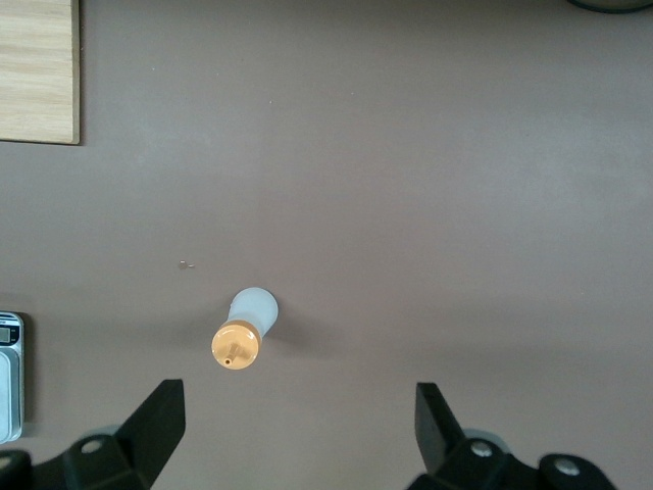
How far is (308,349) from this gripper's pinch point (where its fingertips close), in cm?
45.7

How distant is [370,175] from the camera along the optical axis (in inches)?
22.86

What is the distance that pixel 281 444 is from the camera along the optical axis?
2.059 feet

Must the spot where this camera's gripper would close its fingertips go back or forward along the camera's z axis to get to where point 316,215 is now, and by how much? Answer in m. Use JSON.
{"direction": "forward", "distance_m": 0.424}

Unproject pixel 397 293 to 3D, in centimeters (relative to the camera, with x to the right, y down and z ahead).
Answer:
(10.3, 7.1, 60.0)

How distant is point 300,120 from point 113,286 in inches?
14.88

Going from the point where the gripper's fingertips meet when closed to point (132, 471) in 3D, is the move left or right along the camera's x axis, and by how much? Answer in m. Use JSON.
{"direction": "left", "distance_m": 0.034}

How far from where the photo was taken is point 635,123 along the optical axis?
1.871 feet

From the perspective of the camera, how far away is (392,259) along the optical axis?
594mm

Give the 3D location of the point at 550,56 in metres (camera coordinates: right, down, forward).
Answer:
(0.317, -0.273, 0.561)

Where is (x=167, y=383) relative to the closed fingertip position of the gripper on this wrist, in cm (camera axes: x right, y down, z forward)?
(-5.4, -0.5, -0.6)

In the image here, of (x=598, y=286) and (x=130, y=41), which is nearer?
(x=130, y=41)

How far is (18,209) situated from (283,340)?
0.44 m

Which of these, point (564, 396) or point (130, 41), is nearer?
point (130, 41)

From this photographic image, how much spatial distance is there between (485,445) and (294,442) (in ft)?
1.95

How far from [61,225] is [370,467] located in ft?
2.00

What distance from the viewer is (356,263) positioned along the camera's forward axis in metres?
0.59

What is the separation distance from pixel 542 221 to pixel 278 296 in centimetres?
41.3

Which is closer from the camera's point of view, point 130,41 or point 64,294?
point 130,41

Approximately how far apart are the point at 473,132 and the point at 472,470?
55.4cm

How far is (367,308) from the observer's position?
1.977 feet

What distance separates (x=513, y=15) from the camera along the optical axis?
0.56m

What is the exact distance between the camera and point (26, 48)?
1.811 ft

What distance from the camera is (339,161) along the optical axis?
1.899 feet

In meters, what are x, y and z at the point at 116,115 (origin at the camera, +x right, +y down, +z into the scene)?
(-0.311, -0.192, 0.573)
